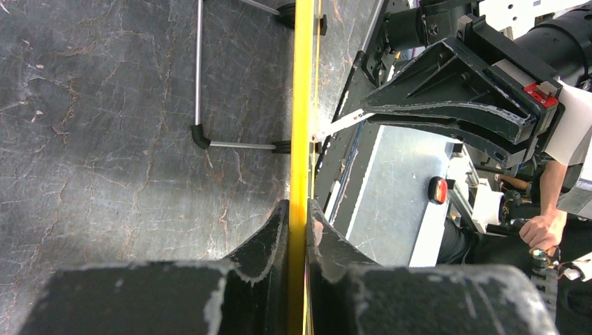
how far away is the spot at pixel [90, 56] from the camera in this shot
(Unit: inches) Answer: About 8.8 inches
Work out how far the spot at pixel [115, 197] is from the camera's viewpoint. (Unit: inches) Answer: About 9.6 inches
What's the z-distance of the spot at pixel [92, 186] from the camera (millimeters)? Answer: About 232 millimeters
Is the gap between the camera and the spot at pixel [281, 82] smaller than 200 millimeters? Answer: No
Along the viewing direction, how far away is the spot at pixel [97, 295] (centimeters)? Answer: About 3.3 centimeters
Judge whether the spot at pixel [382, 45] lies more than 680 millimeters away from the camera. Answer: No
